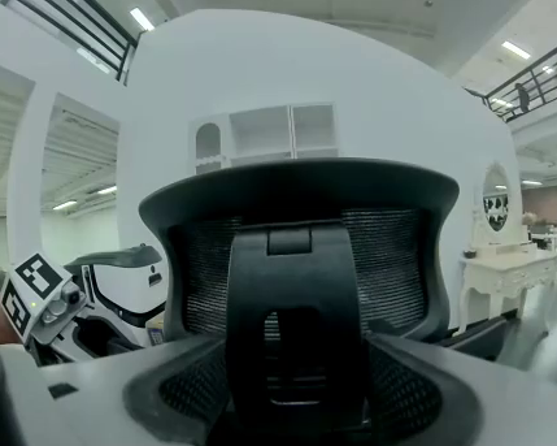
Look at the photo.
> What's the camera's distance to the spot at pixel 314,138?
Maybe 131.2cm.
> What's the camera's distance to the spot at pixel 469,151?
Maybe 120.6cm.
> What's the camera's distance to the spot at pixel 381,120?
Maybe 124.3cm.
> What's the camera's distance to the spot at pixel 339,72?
Maybe 127.7cm.
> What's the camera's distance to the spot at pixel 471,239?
Maybe 123.5cm.
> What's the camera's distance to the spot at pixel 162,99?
Maybe 154.6cm.
